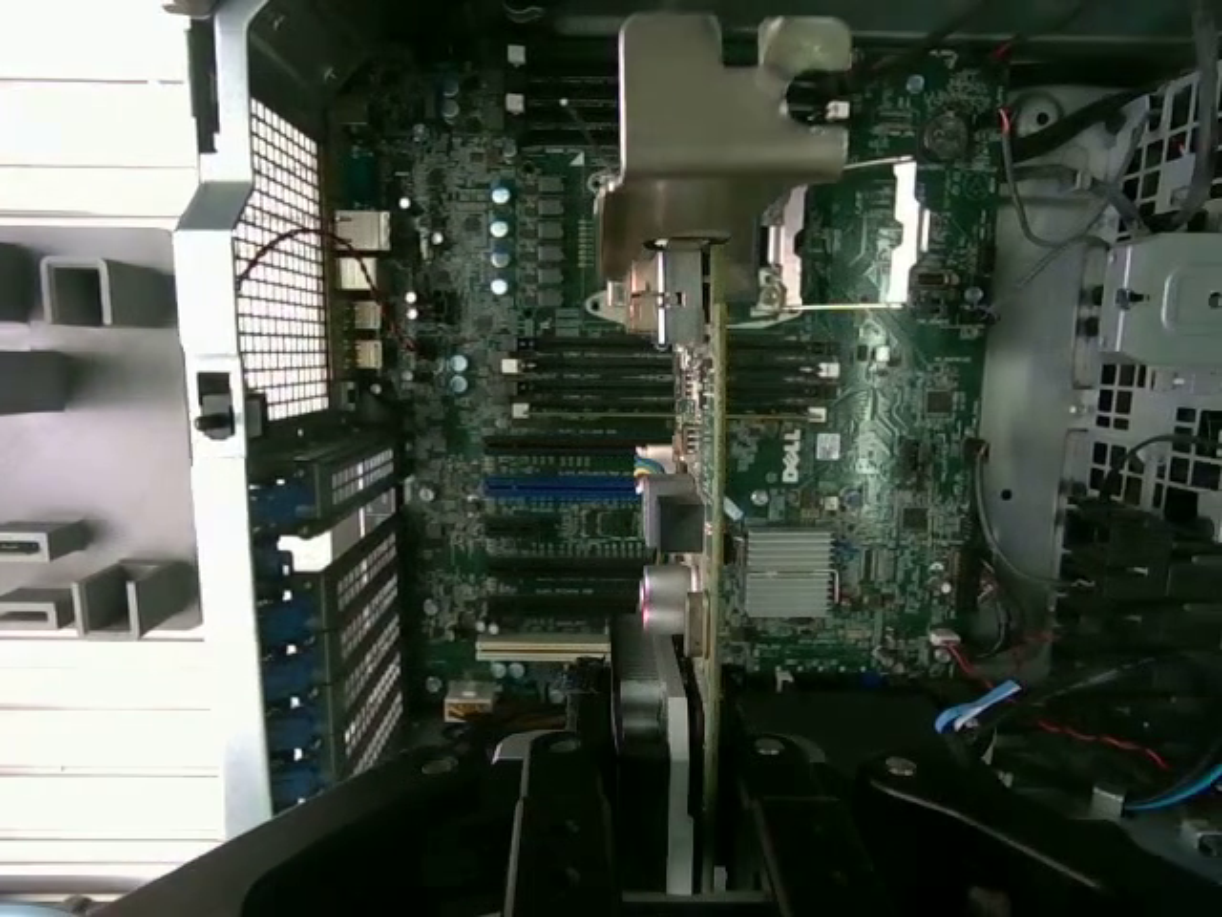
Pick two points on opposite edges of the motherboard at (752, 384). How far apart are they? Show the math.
Actual size ≈ 29.9 cm
Opposite edges: (365, 381), (980, 387)
Apparent size = √((980 − 365)² + (387 − 381)²) = 615 px
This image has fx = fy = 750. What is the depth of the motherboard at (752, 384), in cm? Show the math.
Distance = focal length × actual size / apparent size = 750 × 29.9 / 615 = 36.5 cm
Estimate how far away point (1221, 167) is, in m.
0.293
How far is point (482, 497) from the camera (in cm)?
37.5
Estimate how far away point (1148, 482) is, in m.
0.344
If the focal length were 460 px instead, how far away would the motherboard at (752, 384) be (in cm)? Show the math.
Distance = focal length × actual size / apparent size = 460 × 29.9 / 615 = 22.4 cm
